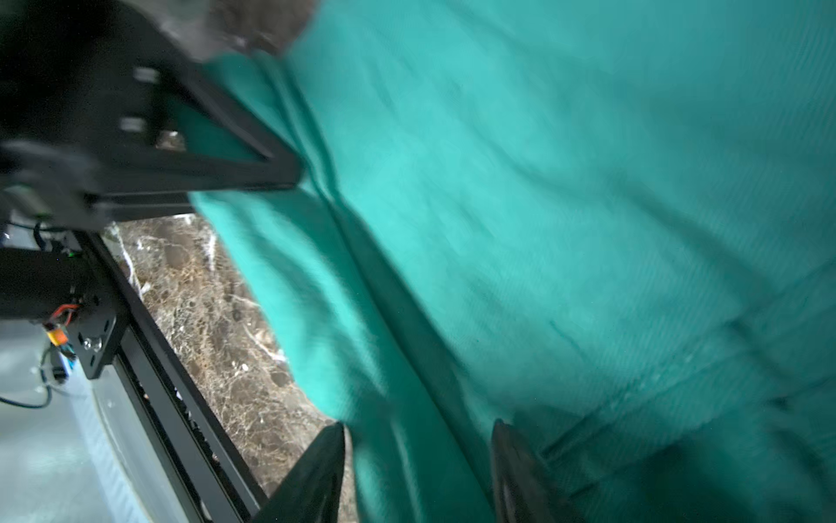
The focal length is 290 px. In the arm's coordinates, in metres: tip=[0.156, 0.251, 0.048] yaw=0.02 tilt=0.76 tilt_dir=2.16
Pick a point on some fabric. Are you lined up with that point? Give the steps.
Fabric: pixel (547, 249)
Going straight down, the gripper lands at: (447, 409)
Gap right in the picture ≈ 0.041 m
Gap up in the picture ≈ 0.058 m
Picture right, in the arm's axes = (cos(yaw), sin(yaw)) = (cos(0.02), sin(0.02)) = (1.000, 0.020)
Picture up, in the arm's axes = (-sin(yaw), cos(yaw)) = (-0.020, 1.000)
Move = gap right × picture right + gap up × picture up = 0.041 × (1.000, 0.020) + 0.058 × (-0.020, 1.000) = (0.040, 0.059) m
Target = tip + move = (0.156, 0.251) + (0.040, 0.059) = (0.196, 0.310) m
Length of the move = √(0.040² + 0.059²) = 0.071 m
Lined up (within 0.02 m)? 0.071 ≥ 0.02, so no
